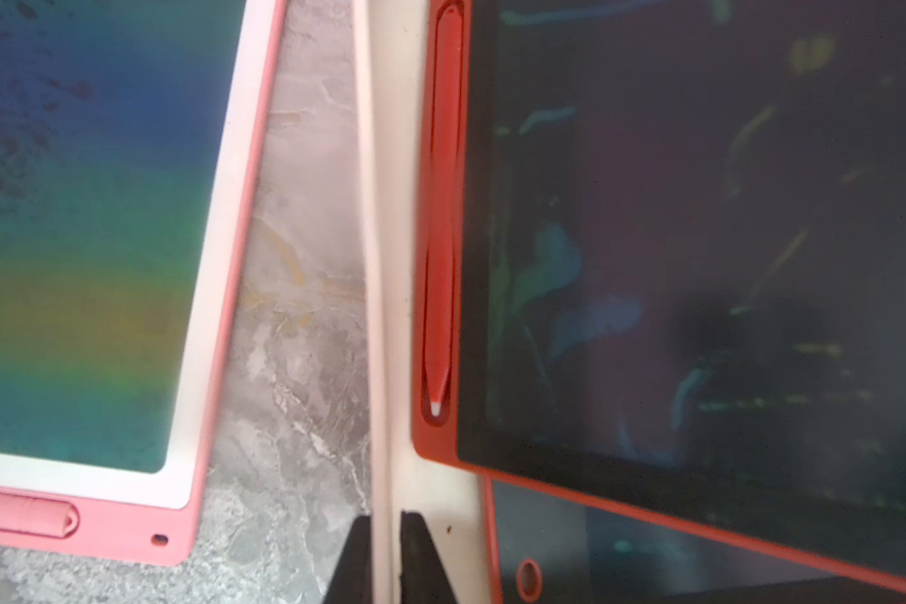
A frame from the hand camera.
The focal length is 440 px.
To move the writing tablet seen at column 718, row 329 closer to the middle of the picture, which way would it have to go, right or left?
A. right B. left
B
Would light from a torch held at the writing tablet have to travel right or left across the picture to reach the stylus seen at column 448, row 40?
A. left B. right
A
